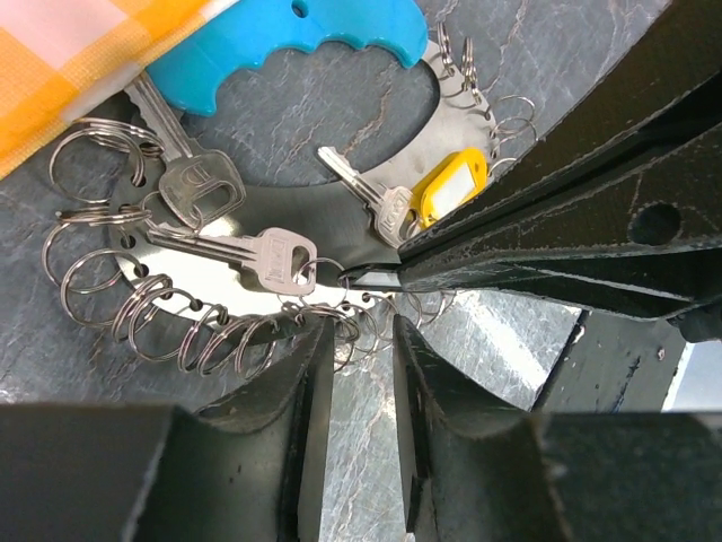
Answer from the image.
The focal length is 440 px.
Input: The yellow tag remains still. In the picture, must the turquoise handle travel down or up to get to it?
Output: Down.
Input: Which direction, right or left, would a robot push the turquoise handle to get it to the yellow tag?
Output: Right.
